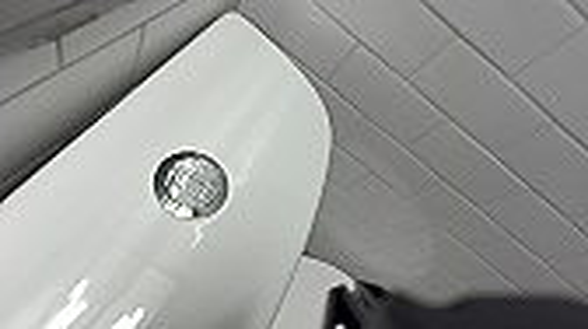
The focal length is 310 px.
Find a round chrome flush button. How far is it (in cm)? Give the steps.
Position in the image: (190, 183)
Opposite edges: (155, 185), (225, 185)
Apparent span = 225 - 155 = 70 px
Actual span: about 5.3 cm
Distance from the camera = focal length * actual span / apparent span = 310 * 5.3 / 70 = 23.5 cm
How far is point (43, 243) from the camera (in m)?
0.19
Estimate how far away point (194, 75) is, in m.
0.30
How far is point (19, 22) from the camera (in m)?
0.17
